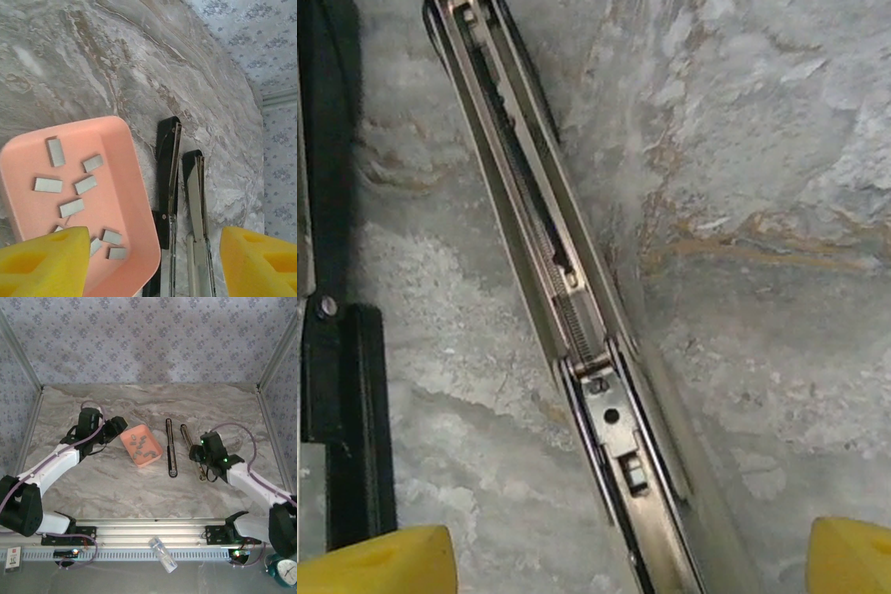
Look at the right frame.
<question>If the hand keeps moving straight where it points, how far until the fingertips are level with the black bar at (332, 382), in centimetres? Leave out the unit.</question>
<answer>9.1</answer>
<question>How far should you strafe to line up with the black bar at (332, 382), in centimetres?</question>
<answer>left: 8.9</answer>
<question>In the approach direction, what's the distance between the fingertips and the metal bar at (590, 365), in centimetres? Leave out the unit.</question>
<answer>7.3</answer>
